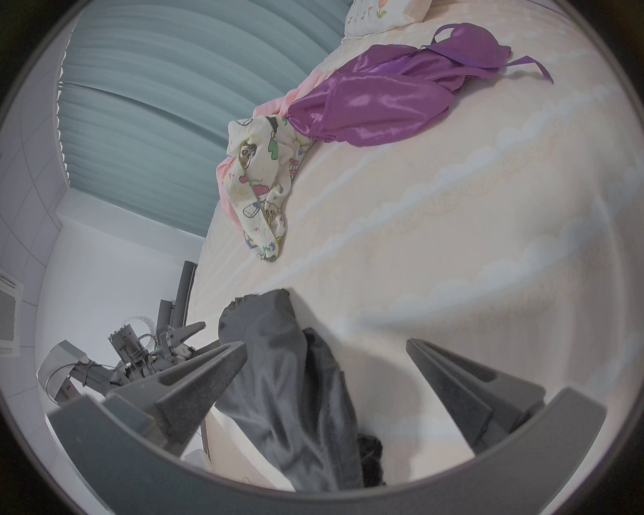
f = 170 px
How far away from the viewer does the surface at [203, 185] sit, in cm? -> about 163 cm
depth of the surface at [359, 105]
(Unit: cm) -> about 13 cm
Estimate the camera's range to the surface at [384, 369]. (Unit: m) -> about 0.10 m
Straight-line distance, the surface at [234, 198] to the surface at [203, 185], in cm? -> about 195 cm
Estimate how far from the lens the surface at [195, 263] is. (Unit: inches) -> about 90 in
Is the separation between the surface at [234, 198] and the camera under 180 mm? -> no
